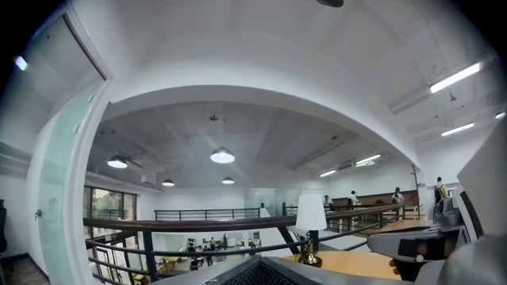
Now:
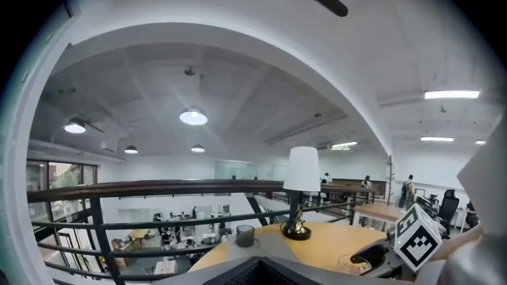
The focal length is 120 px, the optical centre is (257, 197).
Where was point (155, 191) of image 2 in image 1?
[198, 229]
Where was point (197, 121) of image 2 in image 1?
[225, 159]
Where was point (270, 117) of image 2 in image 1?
[290, 145]
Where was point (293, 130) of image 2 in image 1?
[314, 154]
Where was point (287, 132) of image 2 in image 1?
[309, 156]
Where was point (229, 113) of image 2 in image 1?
[253, 147]
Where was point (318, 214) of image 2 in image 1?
[352, 238]
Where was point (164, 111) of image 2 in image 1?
[196, 149]
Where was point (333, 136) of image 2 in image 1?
[356, 152]
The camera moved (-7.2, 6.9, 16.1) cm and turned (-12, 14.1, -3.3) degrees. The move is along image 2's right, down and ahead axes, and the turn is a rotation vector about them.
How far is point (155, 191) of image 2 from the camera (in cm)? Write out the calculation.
In image 1: (198, 229)
Lens distortion: too large to triangulate
Estimated depth ≈ 50.3 cm
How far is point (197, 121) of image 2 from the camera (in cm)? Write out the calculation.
In image 1: (225, 159)
Lens distortion: too large to triangulate
Estimated depth ≈ 191.5 cm
